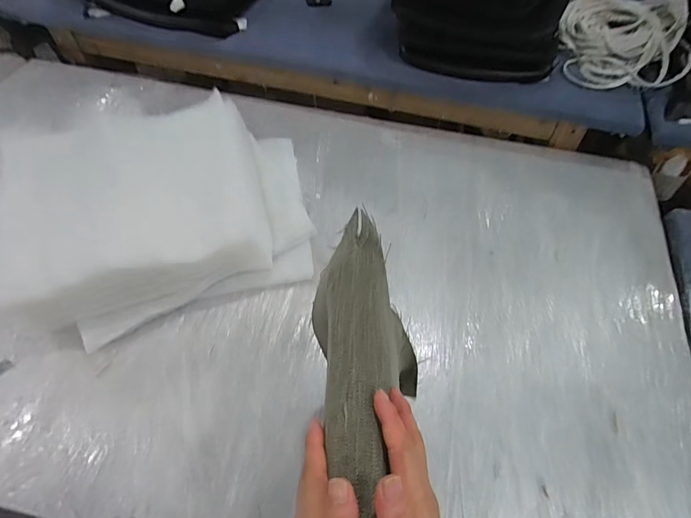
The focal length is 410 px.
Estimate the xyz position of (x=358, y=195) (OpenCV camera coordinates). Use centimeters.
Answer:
(3.8, -16.2, 110.0)

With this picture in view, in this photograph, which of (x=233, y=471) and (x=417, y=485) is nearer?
(x=417, y=485)

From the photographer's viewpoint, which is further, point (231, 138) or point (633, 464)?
point (231, 138)

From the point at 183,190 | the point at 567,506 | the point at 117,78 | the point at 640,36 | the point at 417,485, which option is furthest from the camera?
the point at 117,78

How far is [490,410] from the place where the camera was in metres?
0.752

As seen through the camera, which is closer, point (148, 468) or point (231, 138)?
point (148, 468)

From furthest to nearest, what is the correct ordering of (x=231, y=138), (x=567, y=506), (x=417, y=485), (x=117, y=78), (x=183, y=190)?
(x=117, y=78) > (x=231, y=138) > (x=183, y=190) > (x=567, y=506) > (x=417, y=485)

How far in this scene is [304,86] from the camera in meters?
1.370

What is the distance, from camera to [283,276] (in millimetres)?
935

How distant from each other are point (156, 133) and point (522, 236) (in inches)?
37.55

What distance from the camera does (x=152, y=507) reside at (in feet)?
2.216

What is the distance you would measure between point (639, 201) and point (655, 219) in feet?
0.215

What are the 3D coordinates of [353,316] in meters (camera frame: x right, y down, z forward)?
(0.009, 0.059, 0.402)

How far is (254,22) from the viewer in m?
1.358

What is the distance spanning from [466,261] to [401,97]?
602 millimetres

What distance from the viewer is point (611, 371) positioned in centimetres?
78.3

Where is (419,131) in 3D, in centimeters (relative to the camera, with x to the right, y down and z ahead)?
(22.7, -37.6, 126.0)

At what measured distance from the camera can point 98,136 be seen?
1.062 metres

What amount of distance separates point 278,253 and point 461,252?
0.432m

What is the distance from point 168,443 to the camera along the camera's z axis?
2.385ft

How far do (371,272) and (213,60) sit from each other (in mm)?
1212

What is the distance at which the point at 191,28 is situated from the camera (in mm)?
1299

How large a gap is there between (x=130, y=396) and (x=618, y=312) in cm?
104.1
